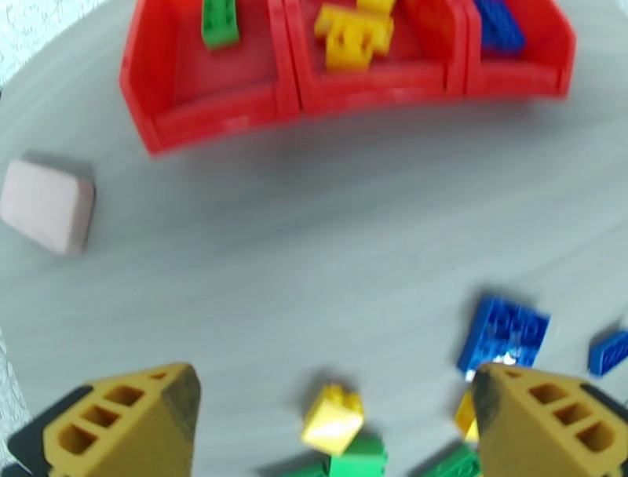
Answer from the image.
If the items were listed from top to bottom as they appear in the image, would the green lego seen at (220,32) come after the yellow brick seen at (334,420)? Return JSON.
Answer: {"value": "no"}
If the photo were cut along a vertical line running between the yellow brick seen at (334,420) and the green lego seen at (220,32), which piece would hold the green lego seen at (220,32), the left or right one? Return JSON.
Answer: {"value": "left"}
To correct an aim that landed on the blue brick seen at (506,326) when the green lego seen at (220,32) was the target, which way in the image should it move, left or right? Return JSON.
Answer: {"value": "left"}
Measured horizontally, which side edge of the photo is a longer distance from the blue brick seen at (506,326): right or left? Return JSON.
Answer: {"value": "left"}
Suppose the picture is drawn on a screen starting at its bottom row. Which shows up first, the yellow brick seen at (334,420) or the blue brick seen at (506,326)? Return JSON.
Answer: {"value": "the yellow brick"}
